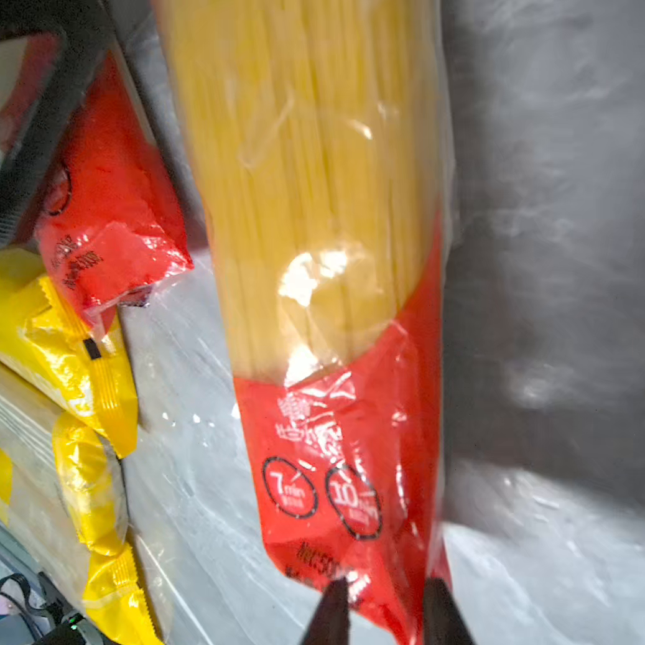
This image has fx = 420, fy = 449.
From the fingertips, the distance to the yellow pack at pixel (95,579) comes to 0.259 m.
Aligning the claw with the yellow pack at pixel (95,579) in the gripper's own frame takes 0.180 m to the left and 0.146 m down.
